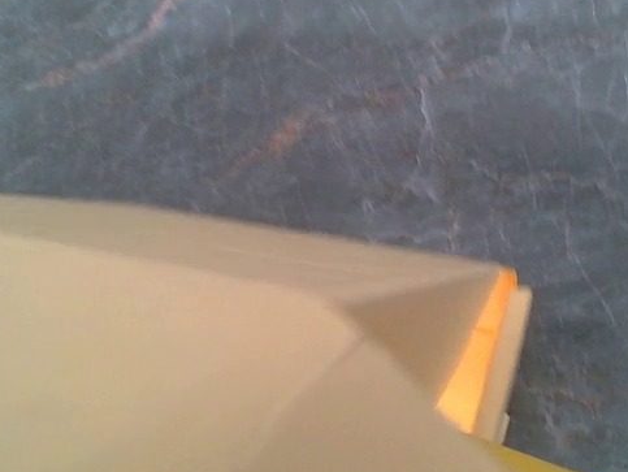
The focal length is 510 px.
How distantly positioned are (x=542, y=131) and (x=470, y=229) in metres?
0.042

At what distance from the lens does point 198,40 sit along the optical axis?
0.256m

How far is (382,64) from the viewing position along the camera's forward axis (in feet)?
0.675

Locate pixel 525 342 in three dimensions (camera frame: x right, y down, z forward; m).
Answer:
(0.068, 0.034, 0.158)

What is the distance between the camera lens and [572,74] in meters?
0.171

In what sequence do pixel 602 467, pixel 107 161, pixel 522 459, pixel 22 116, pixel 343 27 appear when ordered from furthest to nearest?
pixel 22 116
pixel 107 161
pixel 343 27
pixel 602 467
pixel 522 459

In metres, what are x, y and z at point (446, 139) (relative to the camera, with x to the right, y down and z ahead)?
(0.049, -0.036, 0.186)

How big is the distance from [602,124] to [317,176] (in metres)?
0.105

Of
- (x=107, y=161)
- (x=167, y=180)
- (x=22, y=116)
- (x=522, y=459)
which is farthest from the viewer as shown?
(x=22, y=116)

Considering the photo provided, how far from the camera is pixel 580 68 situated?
17.0cm

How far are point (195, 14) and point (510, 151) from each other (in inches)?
6.86

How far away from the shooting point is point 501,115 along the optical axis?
17.9 centimetres

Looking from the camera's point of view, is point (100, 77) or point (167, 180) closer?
point (167, 180)

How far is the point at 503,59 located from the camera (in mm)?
183

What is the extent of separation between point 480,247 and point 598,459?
2.91 inches

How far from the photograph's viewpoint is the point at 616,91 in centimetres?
16.3

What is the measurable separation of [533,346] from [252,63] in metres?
0.170

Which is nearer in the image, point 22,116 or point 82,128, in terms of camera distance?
point 82,128

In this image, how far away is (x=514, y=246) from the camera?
0.167 metres

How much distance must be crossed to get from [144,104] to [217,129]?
2.00 inches

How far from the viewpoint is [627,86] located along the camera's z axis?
6.36 inches

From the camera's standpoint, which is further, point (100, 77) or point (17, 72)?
point (17, 72)

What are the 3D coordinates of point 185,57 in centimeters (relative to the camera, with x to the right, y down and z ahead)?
(-6.3, -8.8, 25.7)
